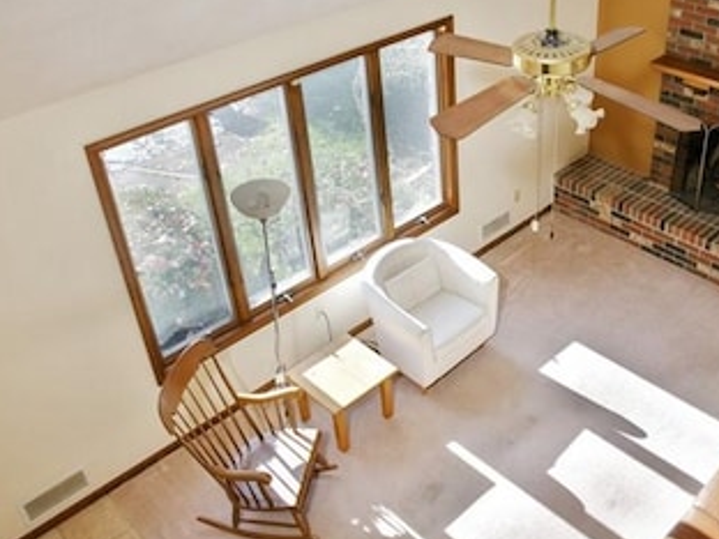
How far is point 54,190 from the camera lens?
4084 mm

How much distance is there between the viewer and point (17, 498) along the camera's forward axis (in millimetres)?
4610

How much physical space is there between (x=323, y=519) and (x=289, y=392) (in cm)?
73

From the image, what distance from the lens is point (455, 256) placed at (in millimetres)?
5481

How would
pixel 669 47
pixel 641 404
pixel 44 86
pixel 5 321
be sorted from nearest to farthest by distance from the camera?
1. pixel 44 86
2. pixel 5 321
3. pixel 641 404
4. pixel 669 47

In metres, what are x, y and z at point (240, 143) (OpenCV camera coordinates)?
(-0.67, -0.72, 4.77)

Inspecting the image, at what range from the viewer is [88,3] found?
2.79 metres

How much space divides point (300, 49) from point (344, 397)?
2.03 m

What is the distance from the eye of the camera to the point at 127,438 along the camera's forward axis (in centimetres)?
495

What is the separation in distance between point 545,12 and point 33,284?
3.99m

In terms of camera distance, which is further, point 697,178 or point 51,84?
point 697,178

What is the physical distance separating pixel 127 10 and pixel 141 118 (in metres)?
1.23

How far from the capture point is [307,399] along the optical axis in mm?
5279

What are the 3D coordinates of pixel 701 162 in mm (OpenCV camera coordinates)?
(2628, -823, 6024)

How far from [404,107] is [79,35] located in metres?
2.80

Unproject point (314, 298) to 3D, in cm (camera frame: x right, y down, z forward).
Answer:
(-28, 19, 542)

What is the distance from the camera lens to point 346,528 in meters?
4.57

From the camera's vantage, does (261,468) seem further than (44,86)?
Yes

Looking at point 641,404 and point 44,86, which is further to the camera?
point 641,404

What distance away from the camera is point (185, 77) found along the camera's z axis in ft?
14.1

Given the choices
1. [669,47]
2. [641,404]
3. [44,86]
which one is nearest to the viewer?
[44,86]

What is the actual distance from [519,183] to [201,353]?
3.20 metres

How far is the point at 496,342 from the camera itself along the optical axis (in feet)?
18.5
